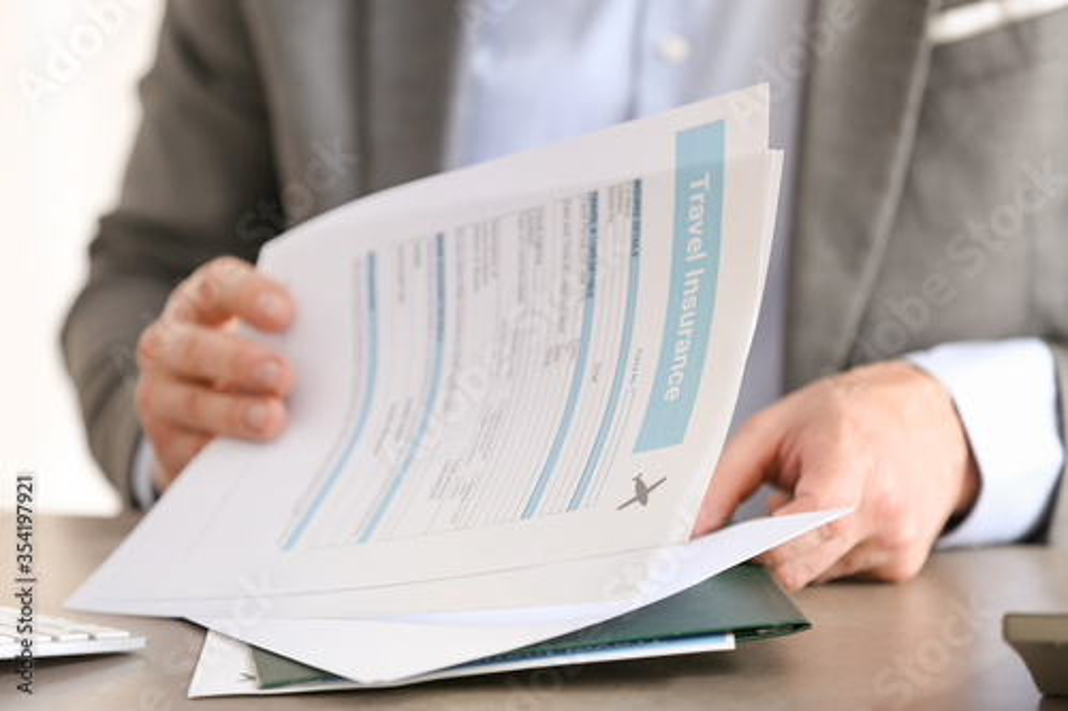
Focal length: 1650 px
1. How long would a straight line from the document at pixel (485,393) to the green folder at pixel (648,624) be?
0.148 m
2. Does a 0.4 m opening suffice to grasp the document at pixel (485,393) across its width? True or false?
true
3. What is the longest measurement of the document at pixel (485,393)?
0.330 m
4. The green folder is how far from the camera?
0.589 m
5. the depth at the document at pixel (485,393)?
0.698 m
